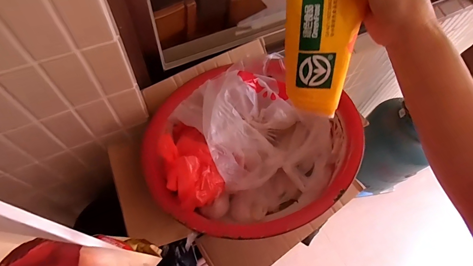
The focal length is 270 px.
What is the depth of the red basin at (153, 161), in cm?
47.9
